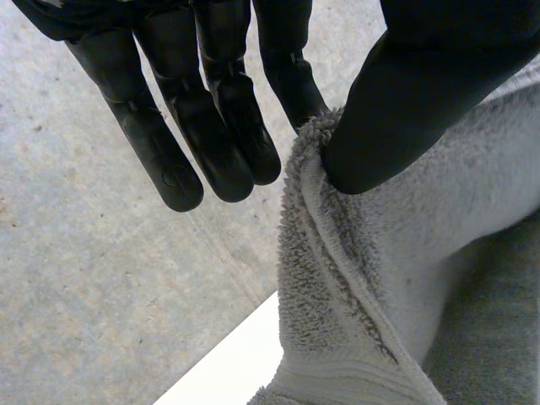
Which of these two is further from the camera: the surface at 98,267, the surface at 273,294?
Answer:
the surface at 273,294
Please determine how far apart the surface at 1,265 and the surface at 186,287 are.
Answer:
285 mm
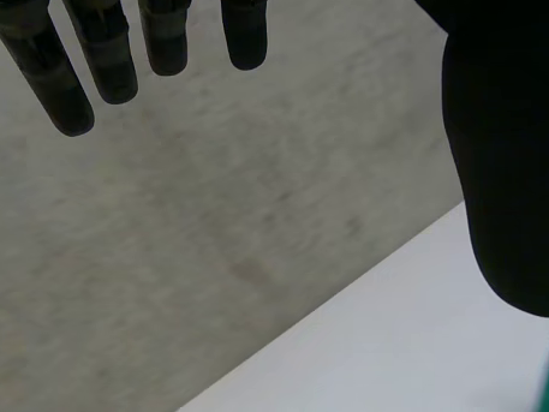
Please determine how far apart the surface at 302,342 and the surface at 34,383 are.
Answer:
343 mm
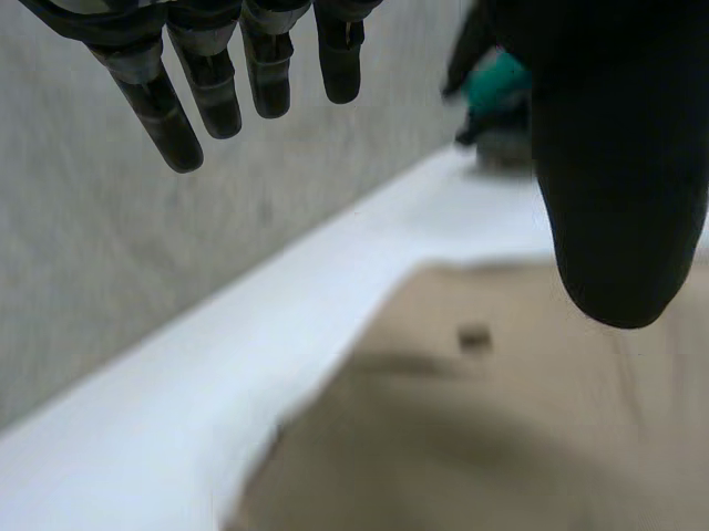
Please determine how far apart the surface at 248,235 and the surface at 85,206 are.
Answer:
221 mm
